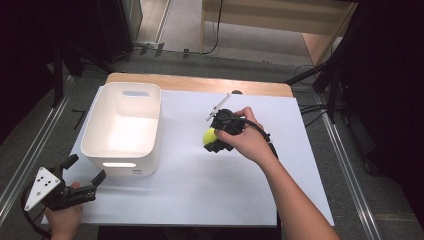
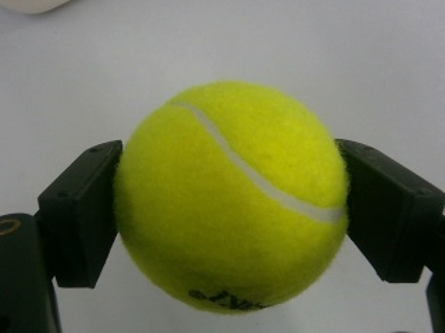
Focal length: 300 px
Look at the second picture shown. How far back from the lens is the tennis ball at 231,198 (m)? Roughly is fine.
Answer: 0.07
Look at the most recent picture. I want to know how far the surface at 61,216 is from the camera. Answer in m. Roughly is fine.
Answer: 0.07
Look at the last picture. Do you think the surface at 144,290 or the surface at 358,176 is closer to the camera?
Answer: surface at 358,176
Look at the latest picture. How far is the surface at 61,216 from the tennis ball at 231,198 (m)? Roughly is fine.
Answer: 0.04
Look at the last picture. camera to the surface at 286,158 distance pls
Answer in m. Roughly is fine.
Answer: 0.07
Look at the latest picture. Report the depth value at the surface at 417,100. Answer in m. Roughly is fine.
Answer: 0.22
